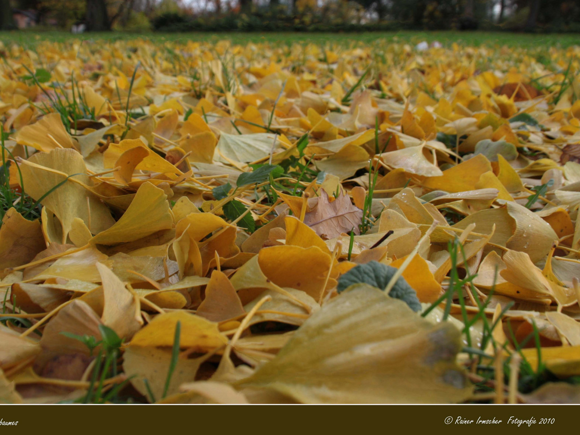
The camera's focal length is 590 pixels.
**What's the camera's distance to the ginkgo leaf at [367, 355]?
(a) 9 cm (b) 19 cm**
b

